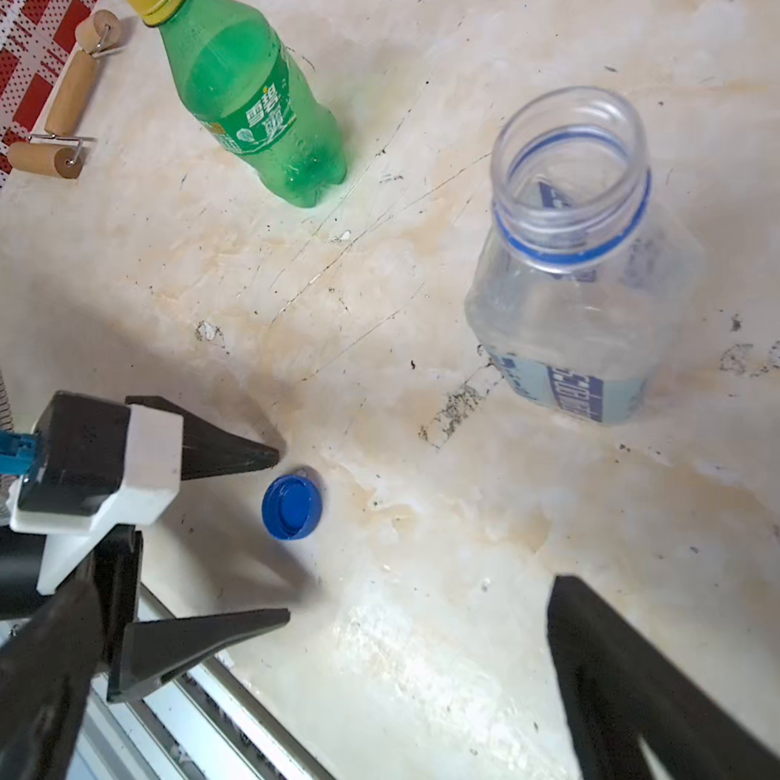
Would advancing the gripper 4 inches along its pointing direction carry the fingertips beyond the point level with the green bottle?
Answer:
nope
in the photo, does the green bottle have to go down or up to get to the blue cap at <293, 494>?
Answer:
down
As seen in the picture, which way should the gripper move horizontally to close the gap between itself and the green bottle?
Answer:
left
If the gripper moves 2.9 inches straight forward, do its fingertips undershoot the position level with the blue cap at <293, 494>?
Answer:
yep
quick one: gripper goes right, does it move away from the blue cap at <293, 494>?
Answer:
yep
